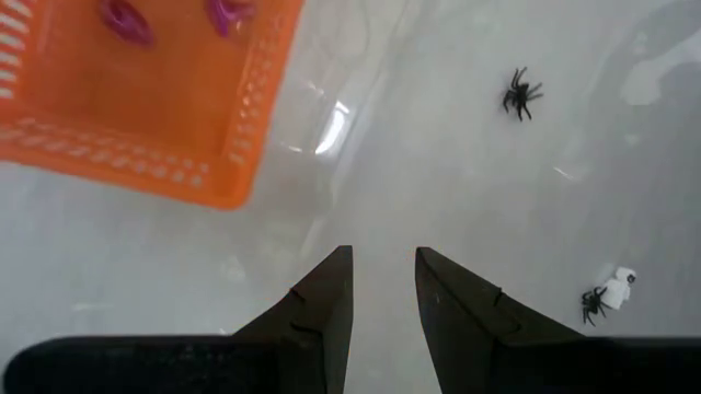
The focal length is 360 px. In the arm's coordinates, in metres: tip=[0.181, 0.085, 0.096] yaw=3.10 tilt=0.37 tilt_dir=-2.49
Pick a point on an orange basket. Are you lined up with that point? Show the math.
Orange basket: at (129, 115)
Spot straight below the gripper: (321, 213)
Offset right in the image ~ -0.095 m
Offset up in the image ~ 0.054 m
Image right, in the arm's axes = (cos(yaw), sin(yaw)) = (cos(3.10), sin(3.10)) = (-0.999, 0.042)
Image up, in the arm's axes = (-sin(yaw), cos(yaw)) = (-0.042, -0.999)
Move = offset right * image right + offset up * image up = -0.095 * (-0.999, 0.042) + 0.054 * (-0.042, -0.999) = (0.093, -0.058) m
New position = tip + move = (0.181, 0.085) + (0.093, -0.058) = (0.274, 0.027) m
Length of the move = sqrt(0.093**2 + (-0.058)**2) = 0.110 m
Lined up (within 0.02 m)? 0.110 >= 0.02, so no
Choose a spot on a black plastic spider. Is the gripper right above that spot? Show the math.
Black plastic spider: at (519, 94)
Spot straight below the gripper: (321, 213)
Offset right in the image ~ 0.138 m
Offset up in the image ~ 0.076 m
Image right, in the arm's axes = (cos(yaw), sin(yaw)) = (cos(3.10), sin(3.10)) = (-0.999, 0.042)
Image up, in the arm's axes = (-sin(yaw), cos(yaw)) = (-0.042, -0.999)
Move = offset right * image right + offset up * image up = 0.138 * (-0.999, 0.042) + 0.076 * (-0.042, -0.999) = (-0.141, -0.070) m
New position = tip + move = (0.181, 0.085) + (-0.141, -0.070) = (0.040, 0.015) m
Length of the move = sqrt((-0.141)**2 + (-0.070)**2) = 0.157 m
Lined up (within 0.02 m)? 0.157 >= 0.02, so no
